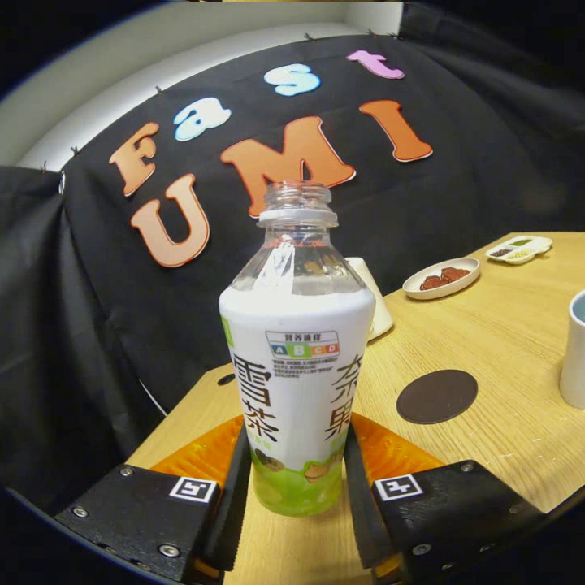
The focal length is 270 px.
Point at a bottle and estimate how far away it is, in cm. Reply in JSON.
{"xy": [294, 365], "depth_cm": 8.2}
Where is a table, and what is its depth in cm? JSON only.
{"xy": [503, 340], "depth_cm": 27.1}
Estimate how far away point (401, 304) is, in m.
0.564
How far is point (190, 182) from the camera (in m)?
0.708
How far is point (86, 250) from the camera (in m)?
0.781
